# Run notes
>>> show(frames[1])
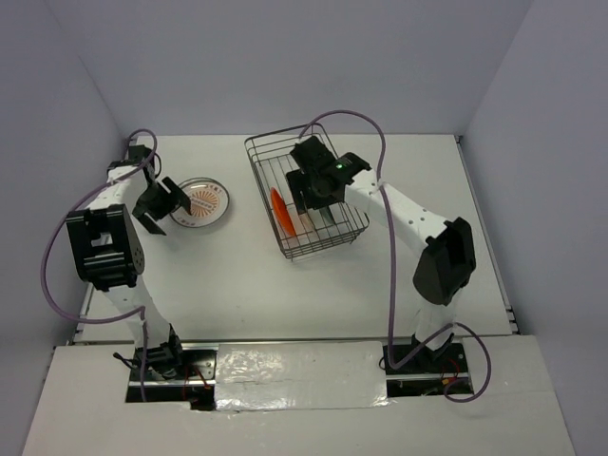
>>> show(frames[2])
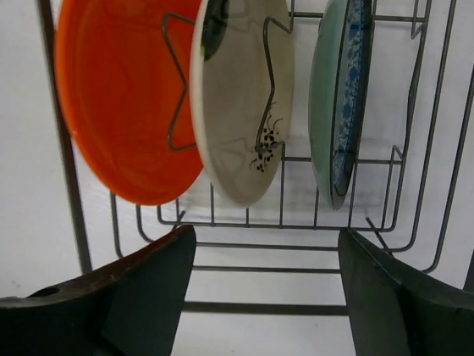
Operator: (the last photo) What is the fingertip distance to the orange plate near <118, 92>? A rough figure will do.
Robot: approximately 11 cm
